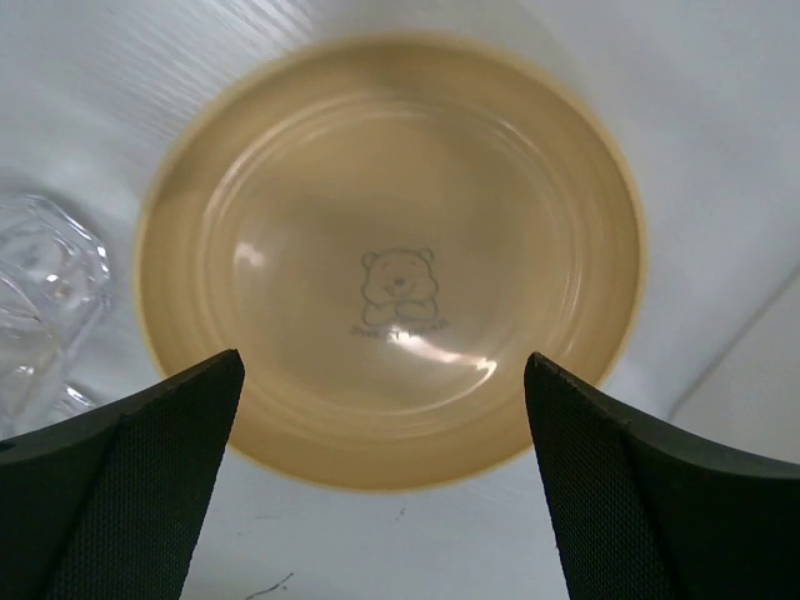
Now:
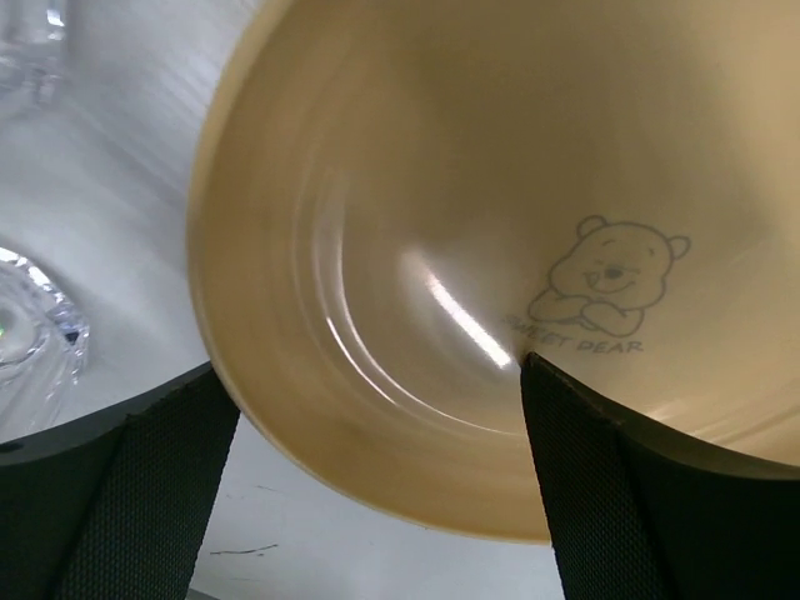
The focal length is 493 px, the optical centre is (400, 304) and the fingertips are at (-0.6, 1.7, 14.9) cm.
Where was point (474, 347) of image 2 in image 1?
[341, 354]
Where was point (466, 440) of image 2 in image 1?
[369, 423]
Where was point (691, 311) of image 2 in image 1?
[462, 290]
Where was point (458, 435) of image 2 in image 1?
[364, 421]
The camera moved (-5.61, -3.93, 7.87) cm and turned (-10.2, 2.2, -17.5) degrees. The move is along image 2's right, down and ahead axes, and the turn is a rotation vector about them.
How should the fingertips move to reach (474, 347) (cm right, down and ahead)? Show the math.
Match in image 1: (341, 354)
Lens distortion: small
Without the rotation = (341, 354) rotated by (10.2, -2.2, 17.5) degrees = (323, 244)
Shift in x = 323 − 474 = -151 px
Pixels from centre = 323 − 400 = -77 px
Depth = (focal length × move right − pixels from centre × move ahead) / shift = (493 × (-5.61) − (-77) × 7.87) / (-151) = (-2765.73 − (-605.99)) / (-151) = -2159.74 / (-151) = 14.3 cm
Right of the camera = (x − centre x) × depth / focal length = (474 − 400) × 14.3 / 493 = 2.1 cm
Down from the camera = (y − centre y) × depth / focal length = (347 − 304) × 14.3 / 493 = 1.2 cm
From the fingertips = (right, down, depth) − fingertips = (2.1, 1.2, 14.3) − (-0.6, 1.7, 14.9) = (2.7, -0.5, -0.6) cm
Between the fingers? maybe
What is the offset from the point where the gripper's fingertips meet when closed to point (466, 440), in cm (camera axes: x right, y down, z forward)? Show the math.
Match in image 1: (369, 423)
Lens distortion: small
Without the rotation = (369, 423) rotated by (10.2, -2.2, 17.5) degrees = (331, 317)
Shift in x = 331 − 466 = -135 px
Pixels from centre = 331 − 400 = -69 px
Depth = (focal length × move right − pixels from centre × move ahead) / shift = (493 × (-5.61) − (-69) × 7.87) / (-135) = (-2765.73 − (-543.03)) / (-135) = -2222.7 / (-135) = 16.5 cm
Right of the camera = (x − centre x) × depth / focal length = (466 − 400) × 16.5 / 493 = 2.2 cm
Down from the camera = (y − centre y) × depth / focal length = (440 − 304) × 16.5 / 493 = 4.6 cm
From the fingertips = (right, down, depth) − fingertips = (2.2, 4.6, 16.5) − (-0.6, 1.7, 14.9) = (2.8, 2.9, 1.6) cm
Between the fingers? no
